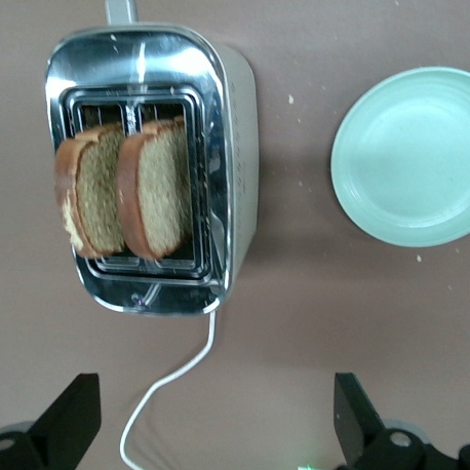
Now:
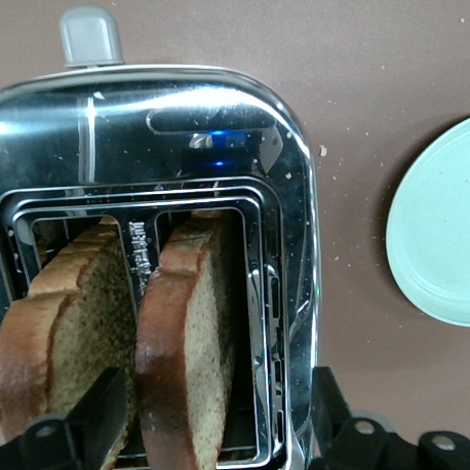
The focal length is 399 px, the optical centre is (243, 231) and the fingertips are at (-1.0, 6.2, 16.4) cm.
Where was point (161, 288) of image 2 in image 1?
[134, 136]
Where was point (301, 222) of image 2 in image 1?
[214, 112]
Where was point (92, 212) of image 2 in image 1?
[110, 102]
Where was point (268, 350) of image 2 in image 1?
[198, 191]
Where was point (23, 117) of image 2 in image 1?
[78, 48]
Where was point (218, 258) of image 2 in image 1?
[181, 141]
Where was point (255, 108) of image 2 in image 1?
[189, 47]
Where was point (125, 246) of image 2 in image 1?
[124, 121]
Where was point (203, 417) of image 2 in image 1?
[152, 210]
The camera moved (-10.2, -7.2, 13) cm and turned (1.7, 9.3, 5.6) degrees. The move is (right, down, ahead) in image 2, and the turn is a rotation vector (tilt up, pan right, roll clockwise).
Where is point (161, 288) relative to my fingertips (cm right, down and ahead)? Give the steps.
Match in image 1: (134, 136)
Lens distortion: small
Without the rotation = (134, 136) rotated by (-1.7, -9.3, -5.6) degrees = (53, 158)
Parallax in y = 158 - 288 = -130 px
Pixels from centre = 158 - 231 = -73 px
Depth = (focal length × move down - pixels from centre × move ahead) / parallax = (399 × (-7.2) - (-73) × 13) / (-130) = (-2872.8 - (-949)) / (-130) = -1923.8 / (-130) = 14.8 cm
Right of the camera = (x - centre x) × depth / focal length = (161 - 243) × 14.8 / 399 = -3.0 cm
Down from the camera = (y - centre y) × depth / focal length = (288 - 231) × 14.8 / 399 = 2.1 cm
From the fingertips = (right, down, depth) - fingertips = (-3.0, 2.1, 14.8) - (-1.0, 6.2, 16.4) = (-2.0, -4.1, -1.6) cm
Would the fingertips close on that exact spot? no
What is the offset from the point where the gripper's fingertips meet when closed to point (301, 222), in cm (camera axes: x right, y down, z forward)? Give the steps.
Match in image 1: (214, 112)
Lens distortion: small
Without the rotation = (214, 112) rotated by (-1.7, -9.3, -5.6) degrees = (137, 128)
Parallax in x = 137 - 301 = -164 px
Pixels from centre = 137 - 243 = -106 px
Depth = (focal length × move right - pixels from centre × move ahead) / parallax = (399 × (-10.2) - (-106) × 13) / (-164) = (-4069.8 - (-1378)) / (-164) = -2691.8 / (-164) = 16.4 cm
Right of the camera = (x - centre x) × depth / focal length = (301 - 243) × 16.4 / 399 = 2.4 cm
Down from the camera = (y - centre y) × depth / focal length = (222 - 231) × 16.4 / 399 = -0.4 cm
From the fingertips = (right, down, depth) - fingertips = (2.4, -0.4, 16.4) - (-1.0, 6.2, 16.4) = (3.4, -6.6, 0.0) cm
Would the fingertips close on that exact spot? no
